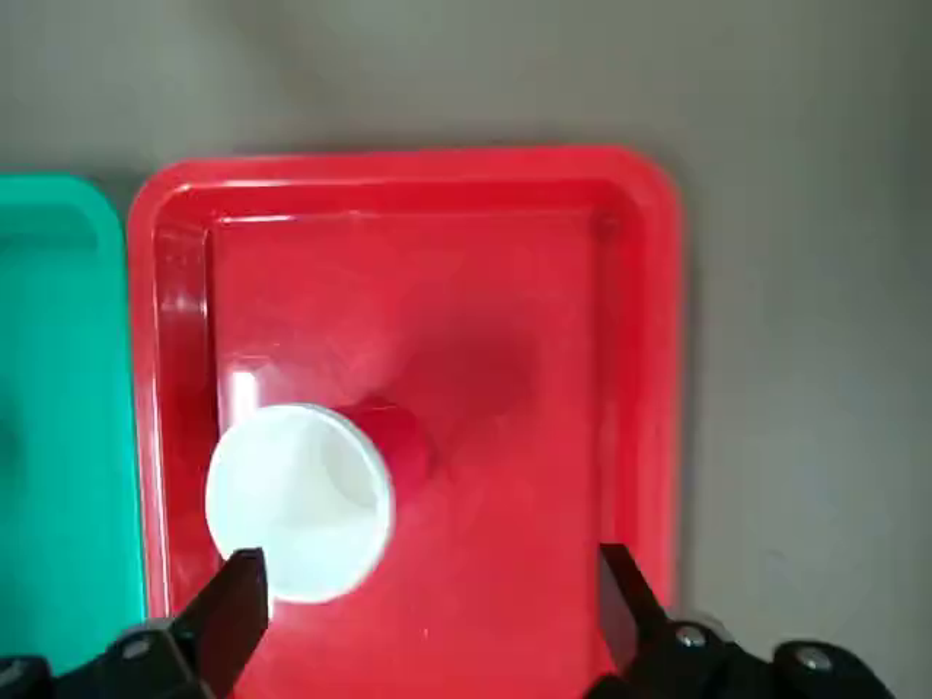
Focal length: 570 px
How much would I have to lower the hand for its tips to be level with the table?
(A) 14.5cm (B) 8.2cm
(A)
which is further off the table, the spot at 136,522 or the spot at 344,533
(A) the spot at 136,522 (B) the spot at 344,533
(B)
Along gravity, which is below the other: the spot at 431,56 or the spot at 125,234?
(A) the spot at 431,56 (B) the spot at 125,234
(A)
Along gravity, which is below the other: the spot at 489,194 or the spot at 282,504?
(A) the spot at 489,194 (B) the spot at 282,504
(A)
